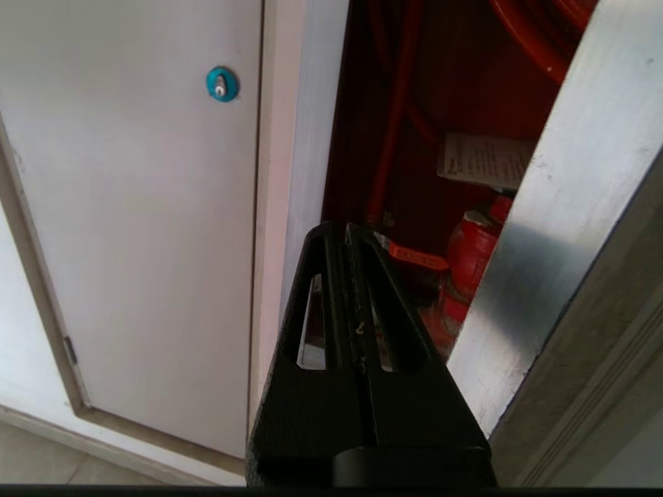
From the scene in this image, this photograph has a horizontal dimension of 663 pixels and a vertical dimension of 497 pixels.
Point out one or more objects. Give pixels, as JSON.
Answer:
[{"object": "card", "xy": [484, 161]}]

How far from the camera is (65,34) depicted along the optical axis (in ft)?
2.215

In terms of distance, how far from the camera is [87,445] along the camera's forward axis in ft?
4.444

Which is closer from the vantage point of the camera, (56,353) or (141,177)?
(141,177)

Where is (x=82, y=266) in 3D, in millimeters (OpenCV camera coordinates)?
(-562, 41, 967)

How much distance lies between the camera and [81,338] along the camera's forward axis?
44.25 inches

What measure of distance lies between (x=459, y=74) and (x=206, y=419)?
3.441 ft

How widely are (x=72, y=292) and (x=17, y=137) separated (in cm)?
38.4

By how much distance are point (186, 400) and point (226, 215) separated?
617mm

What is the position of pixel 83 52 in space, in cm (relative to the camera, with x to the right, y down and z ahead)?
(-39.7, -31.4, 68.6)

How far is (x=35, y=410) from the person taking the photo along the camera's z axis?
1345 millimetres

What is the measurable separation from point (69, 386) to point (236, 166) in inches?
37.16

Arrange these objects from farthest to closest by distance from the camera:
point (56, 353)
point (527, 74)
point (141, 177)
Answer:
point (56, 353) → point (141, 177) → point (527, 74)

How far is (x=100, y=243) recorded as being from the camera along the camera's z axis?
2.987 feet

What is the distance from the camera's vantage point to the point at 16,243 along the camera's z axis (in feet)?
3.061

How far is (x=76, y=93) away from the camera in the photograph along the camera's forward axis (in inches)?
28.69

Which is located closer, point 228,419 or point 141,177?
point 141,177

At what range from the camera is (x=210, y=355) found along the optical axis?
102.5 cm
